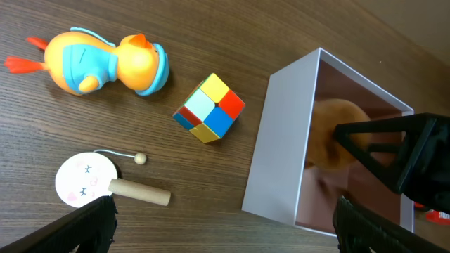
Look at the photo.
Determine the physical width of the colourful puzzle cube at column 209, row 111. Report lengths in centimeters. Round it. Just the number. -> 5
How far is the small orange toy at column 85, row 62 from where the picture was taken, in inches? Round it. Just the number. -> 7
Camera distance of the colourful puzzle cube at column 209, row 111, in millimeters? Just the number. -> 229
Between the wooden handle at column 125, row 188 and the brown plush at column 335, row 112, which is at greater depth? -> brown plush
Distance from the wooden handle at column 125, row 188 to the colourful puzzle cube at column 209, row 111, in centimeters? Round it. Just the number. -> 11
